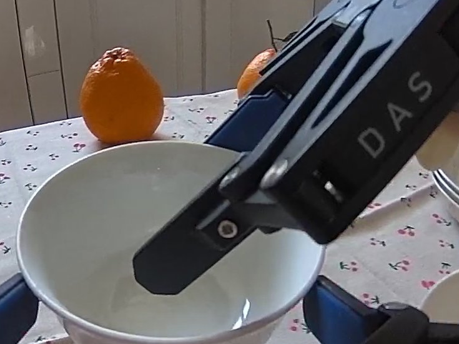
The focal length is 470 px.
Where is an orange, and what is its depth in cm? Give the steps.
Position in the image: (120, 94)
Edges: (88, 69), (153, 134)
Apparent span = √((153 - 88)² + (134 - 69)²) = 92 px
Physical span ≈ 8.9 cm
Depth = focal length × physical span / apparent span = 470 × 8.9 / 92 = 45.5 cm
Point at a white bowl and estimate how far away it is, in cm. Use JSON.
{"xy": [82, 230], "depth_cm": 17.4}
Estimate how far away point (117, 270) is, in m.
0.176
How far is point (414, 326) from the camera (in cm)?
8.5
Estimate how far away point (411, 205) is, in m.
0.369
